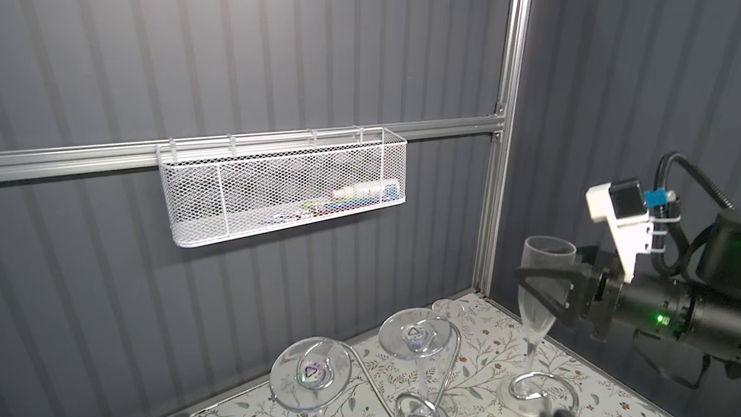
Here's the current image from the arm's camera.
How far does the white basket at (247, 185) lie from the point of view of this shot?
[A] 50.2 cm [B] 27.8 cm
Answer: A
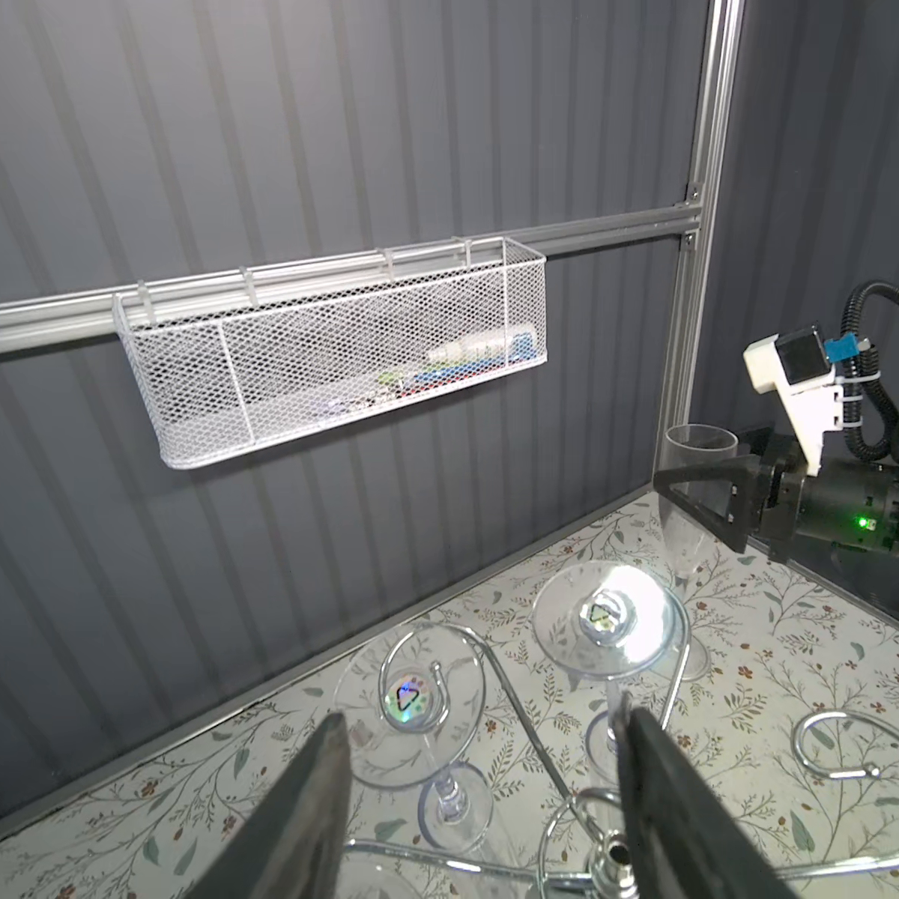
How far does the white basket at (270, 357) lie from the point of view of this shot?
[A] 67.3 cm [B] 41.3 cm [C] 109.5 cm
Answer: B
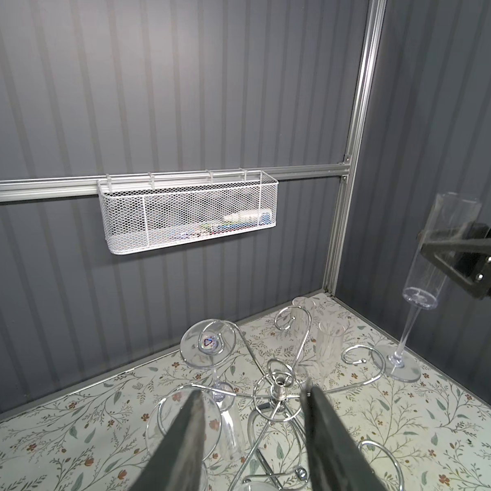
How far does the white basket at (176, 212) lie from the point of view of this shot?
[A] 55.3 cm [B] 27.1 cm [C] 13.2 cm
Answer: A
